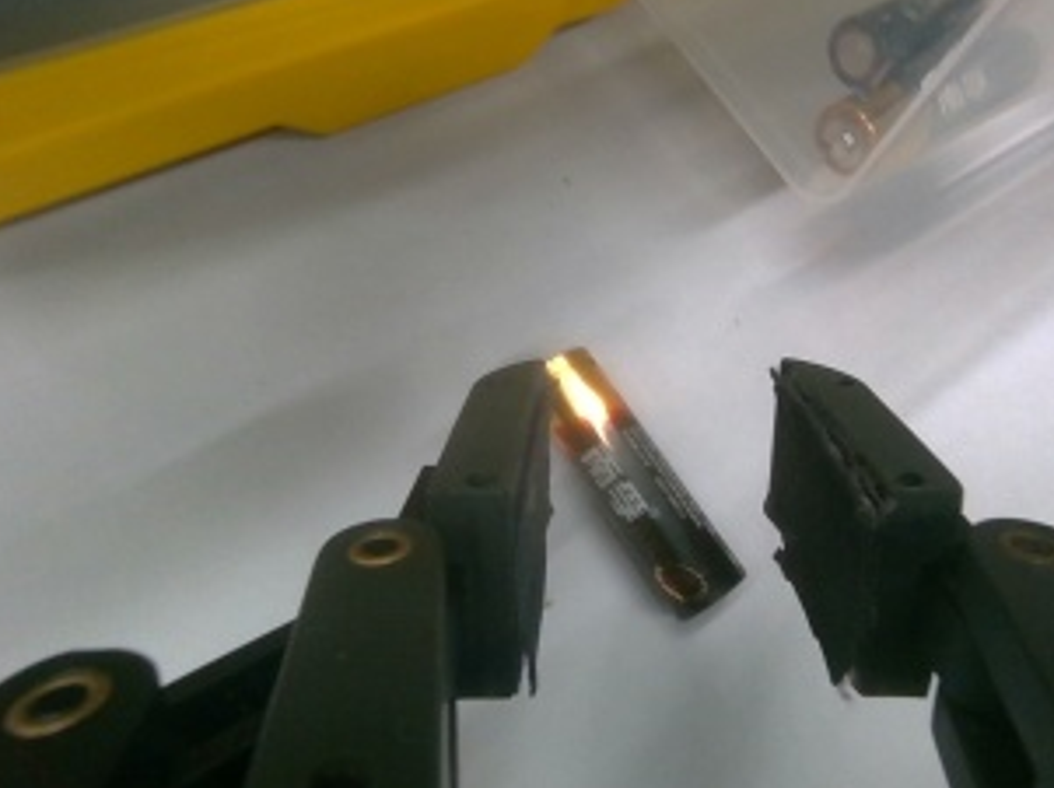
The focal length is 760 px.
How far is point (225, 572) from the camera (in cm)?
12.4
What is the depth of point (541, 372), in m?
0.10
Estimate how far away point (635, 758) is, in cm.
12.3
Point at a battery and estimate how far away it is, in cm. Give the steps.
Position in the image: (688, 565)
Edges: (547, 365), (712, 601)
Span in the image = √((712 - 547)² + (601 - 365)²) = 288 px
Actual span ≈ 4.9 cm
Distance from the camera = focal length × actual span / span in the image = 760 × 4.9 / 288 = 12.9 cm
